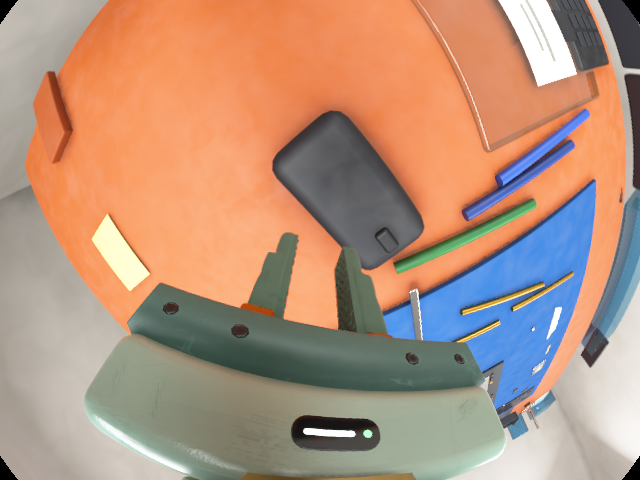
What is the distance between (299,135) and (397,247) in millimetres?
156

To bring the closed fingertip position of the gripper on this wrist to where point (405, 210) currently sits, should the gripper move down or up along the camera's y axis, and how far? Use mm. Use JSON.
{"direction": "up", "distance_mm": 40}

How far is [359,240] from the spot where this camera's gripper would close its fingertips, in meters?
0.11

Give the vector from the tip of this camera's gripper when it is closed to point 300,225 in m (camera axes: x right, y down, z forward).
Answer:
(-0.022, -0.027, 0.135)

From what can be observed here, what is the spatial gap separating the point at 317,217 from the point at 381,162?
88 mm

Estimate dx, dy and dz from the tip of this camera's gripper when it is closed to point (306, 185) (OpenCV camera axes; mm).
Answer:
(-11, -62, 73)

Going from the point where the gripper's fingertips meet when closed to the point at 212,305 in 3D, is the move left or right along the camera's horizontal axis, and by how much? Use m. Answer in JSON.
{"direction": "left", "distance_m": 0.029}

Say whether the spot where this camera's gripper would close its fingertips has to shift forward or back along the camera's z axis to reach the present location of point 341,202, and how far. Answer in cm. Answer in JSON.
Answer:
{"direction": "forward", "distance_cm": 8.0}

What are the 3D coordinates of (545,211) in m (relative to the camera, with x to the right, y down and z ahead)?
(0.397, -0.050, 0.270)

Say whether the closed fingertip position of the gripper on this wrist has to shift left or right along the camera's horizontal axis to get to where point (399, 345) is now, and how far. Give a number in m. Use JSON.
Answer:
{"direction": "right", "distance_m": 0.027}

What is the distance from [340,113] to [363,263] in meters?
0.17

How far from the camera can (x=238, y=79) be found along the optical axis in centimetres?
20.8

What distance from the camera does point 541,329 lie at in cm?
39.6

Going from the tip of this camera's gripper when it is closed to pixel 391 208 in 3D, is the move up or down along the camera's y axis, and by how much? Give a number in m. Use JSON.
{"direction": "up", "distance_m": 0.042}

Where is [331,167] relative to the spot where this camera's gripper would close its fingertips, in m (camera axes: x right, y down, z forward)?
(0.013, -0.079, 0.065)

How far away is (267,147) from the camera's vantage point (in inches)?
9.65

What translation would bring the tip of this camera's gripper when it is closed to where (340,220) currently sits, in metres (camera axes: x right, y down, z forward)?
(0.023, -0.029, 0.089)

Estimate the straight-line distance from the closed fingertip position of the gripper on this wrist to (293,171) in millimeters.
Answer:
103

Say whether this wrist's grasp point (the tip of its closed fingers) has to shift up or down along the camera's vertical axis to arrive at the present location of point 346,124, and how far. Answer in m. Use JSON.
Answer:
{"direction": "up", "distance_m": 0.119}

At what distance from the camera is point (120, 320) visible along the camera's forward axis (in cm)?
39.3
